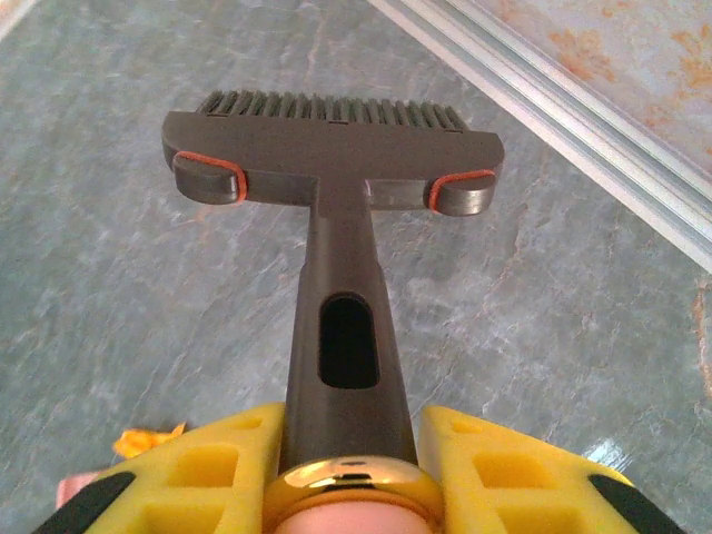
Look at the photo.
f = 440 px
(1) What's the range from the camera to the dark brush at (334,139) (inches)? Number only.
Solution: 7.0
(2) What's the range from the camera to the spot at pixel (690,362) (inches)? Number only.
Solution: 10.5
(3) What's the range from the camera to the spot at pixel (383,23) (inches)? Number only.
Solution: 12.9
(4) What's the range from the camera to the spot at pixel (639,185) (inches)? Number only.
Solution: 11.4
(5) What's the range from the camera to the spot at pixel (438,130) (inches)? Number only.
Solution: 7.4
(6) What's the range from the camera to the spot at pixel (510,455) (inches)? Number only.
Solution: 2.7
